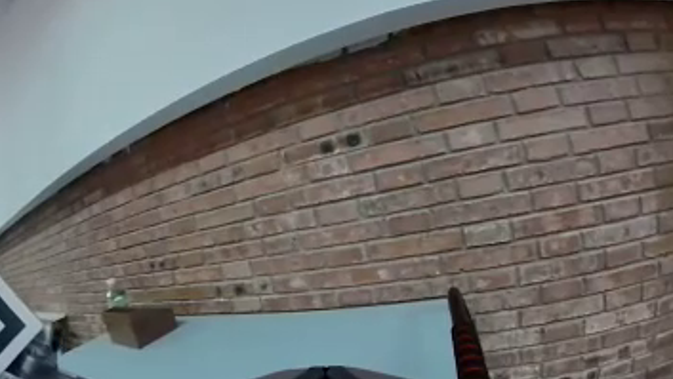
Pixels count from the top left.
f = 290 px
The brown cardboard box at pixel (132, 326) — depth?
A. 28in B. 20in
A
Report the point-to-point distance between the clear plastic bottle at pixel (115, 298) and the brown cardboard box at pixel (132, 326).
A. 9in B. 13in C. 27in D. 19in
A
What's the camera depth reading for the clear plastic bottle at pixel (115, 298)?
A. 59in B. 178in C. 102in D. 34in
D
